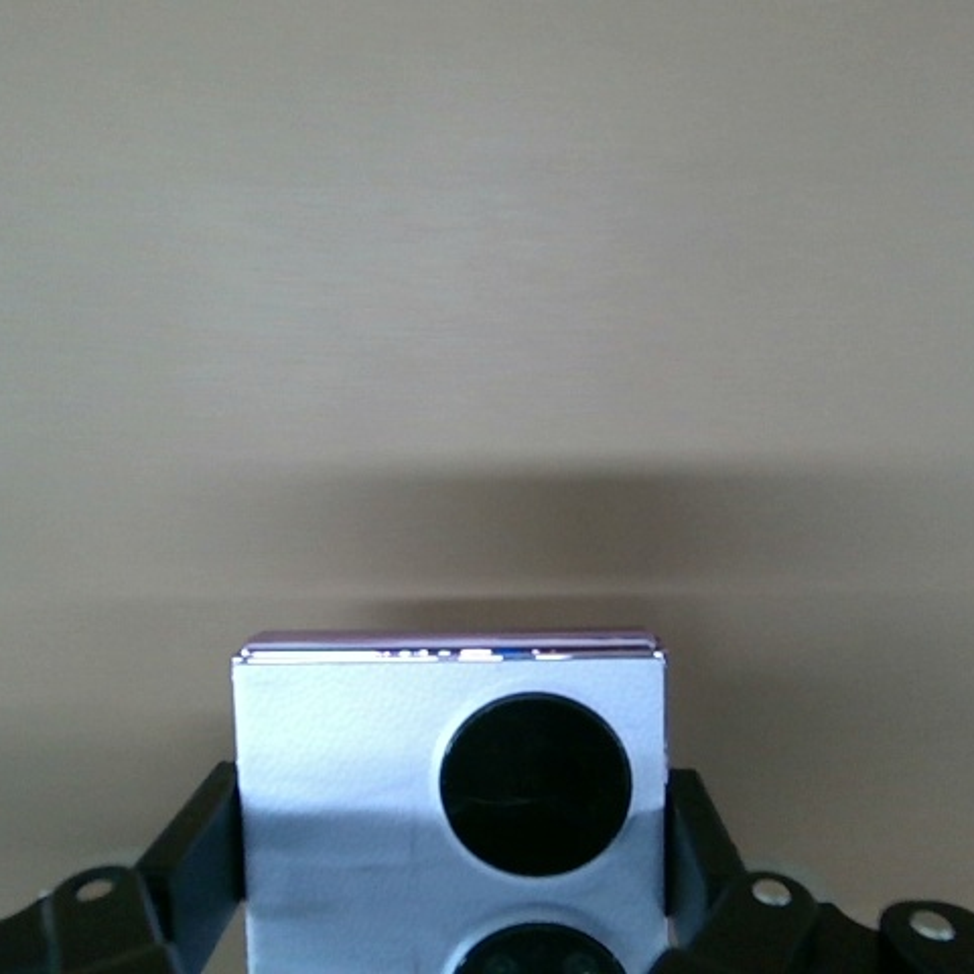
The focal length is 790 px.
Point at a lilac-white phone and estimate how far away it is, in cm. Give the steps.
Position in the image: (453, 802)
Opposite edges: (242, 802), (664, 802)
Apparent size = 664 - 242 = 422 px
Physical size ~ 7.1 cm
Depth = focal length * physical size / apparent size = 790 * 7.1 / 422 = 13.3 cm
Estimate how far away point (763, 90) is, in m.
0.187
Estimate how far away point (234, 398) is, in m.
0.199
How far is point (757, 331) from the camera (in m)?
0.195
